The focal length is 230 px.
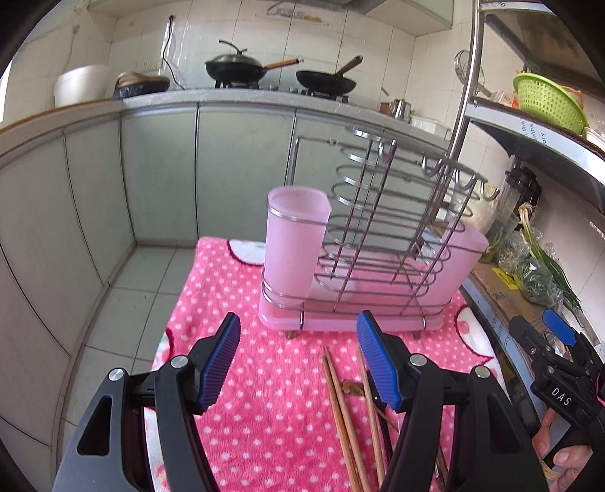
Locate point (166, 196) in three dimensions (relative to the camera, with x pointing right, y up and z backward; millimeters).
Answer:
(-616, 276, -915)

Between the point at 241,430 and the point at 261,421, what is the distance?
2.3cm

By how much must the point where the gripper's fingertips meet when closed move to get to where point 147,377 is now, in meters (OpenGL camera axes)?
(-0.059, -0.012, 0.064)

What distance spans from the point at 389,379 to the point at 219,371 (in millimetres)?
65

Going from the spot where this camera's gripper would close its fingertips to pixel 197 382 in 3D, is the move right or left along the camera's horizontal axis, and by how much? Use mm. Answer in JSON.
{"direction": "left", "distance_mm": 35}

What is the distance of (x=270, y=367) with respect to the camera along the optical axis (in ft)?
0.793

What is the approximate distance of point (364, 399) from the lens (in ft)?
0.731

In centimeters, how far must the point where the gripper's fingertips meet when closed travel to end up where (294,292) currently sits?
13.1

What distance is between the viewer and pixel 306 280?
0.834ft

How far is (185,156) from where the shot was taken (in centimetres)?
82.4

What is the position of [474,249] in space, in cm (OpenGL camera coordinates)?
(20.8, 0.8, -22.1)

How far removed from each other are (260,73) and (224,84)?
0.186 meters

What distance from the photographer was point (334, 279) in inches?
12.85

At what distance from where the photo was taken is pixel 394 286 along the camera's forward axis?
0.330 meters

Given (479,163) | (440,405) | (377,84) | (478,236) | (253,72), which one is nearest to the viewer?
(440,405)

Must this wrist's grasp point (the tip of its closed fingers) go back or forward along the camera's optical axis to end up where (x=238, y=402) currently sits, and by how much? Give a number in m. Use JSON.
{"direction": "forward", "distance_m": 0.069}

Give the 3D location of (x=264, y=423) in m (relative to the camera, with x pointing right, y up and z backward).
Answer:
(-0.036, -0.166, -0.187)

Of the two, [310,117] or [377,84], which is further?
[377,84]

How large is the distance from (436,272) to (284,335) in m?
0.205

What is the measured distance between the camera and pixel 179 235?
3.456ft

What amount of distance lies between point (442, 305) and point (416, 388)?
27.3 cm

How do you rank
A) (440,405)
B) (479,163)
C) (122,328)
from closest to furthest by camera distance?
1. (440,405)
2. (122,328)
3. (479,163)

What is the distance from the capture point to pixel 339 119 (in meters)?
0.825

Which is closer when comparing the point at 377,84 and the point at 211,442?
the point at 211,442

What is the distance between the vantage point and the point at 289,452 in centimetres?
16.6

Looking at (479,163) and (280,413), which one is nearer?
(280,413)

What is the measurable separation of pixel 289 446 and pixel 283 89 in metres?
1.549
